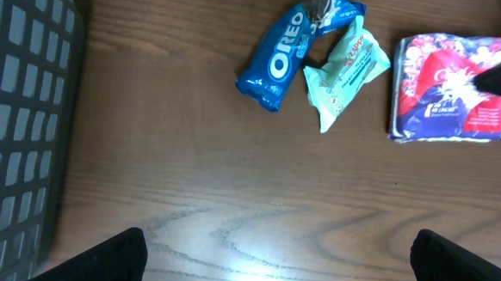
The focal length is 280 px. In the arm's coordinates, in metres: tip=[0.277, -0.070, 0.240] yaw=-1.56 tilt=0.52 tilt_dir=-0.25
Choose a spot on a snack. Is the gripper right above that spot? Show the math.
Snack: at (358, 62)
Spot straight below the gripper: (246, 181)
Offset right in the image ≈ 0.122 m
Offset up in the image ≈ 0.139 m
Image right, in the arm's axes = (cos(yaw), sin(yaw)) = (cos(-1.56), sin(-1.56)) = (0.011, -1.000)
Image up, in the arm's axes = (-sin(yaw), cos(yaw)) = (1.000, 0.011)
Move = offset right · image right + offset up · image up = 0.122 · (0.011, -1.000) + 0.139 · (1.000, 0.011) = (0.140, -0.120) m
New position = tip + move = (0.277, -0.070) + (0.140, -0.120) = (0.417, -0.190) m
Distance to move = √(0.140² + (-0.120)²) = 0.184 m
Lined up (within 0.02 m)? 0.184 ≥ 0.02, so no
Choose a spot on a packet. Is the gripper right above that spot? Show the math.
Packet: at (442, 111)
Spot straight below the gripper: (246, 181)
Offset right in the image ≈ 0.215 m
Offset up in the image ≈ 0.084 m
Image right, in the arm's axes = (cos(yaw), sin(yaw)) = (cos(-1.56), sin(-1.56)) = (0.011, -1.000)
Image up, in the arm's axes = (-sin(yaw), cos(yaw)) = (1.000, 0.011)
Move = offset right · image right + offset up · image up = 0.215 · (0.011, -1.000) + 0.084 · (1.000, 0.011) = (0.086, -0.214) m
New position = tip + move = (0.277, -0.070) + (0.086, -0.214) = (0.363, -0.284) m
Distance to move = √(0.086² + (-0.214)²) = 0.231 m
Lined up (within 0.02 m)? 0.231 ≥ 0.02, so no
